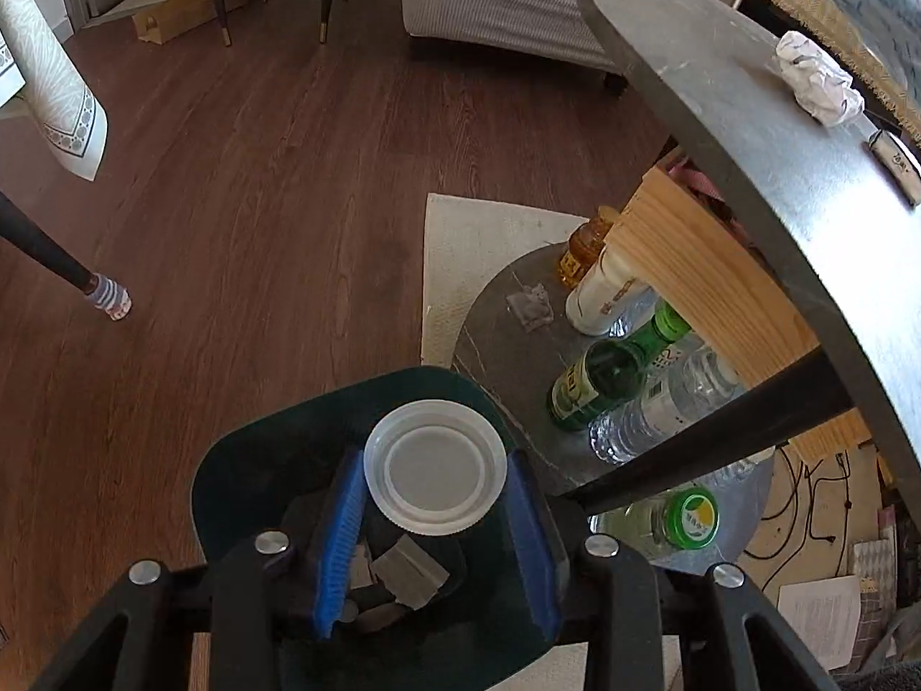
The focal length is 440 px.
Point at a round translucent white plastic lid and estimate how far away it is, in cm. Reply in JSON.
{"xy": [436, 467], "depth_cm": 12.7}
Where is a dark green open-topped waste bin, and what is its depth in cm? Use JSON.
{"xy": [237, 483], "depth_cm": 29.6}
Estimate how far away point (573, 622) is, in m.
0.063
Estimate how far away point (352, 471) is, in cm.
10.7
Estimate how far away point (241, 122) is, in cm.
80.8
